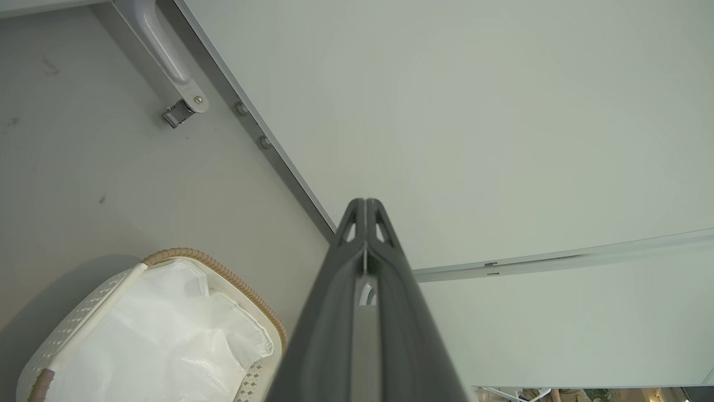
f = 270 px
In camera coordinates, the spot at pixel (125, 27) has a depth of 0.463 metres.
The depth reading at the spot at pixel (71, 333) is 0.222 metres.
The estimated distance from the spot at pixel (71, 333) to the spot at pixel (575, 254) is 0.993 metres.
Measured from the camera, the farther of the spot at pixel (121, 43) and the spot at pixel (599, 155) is the spot at pixel (599, 155).
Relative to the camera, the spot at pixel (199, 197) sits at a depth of 0.537 metres.
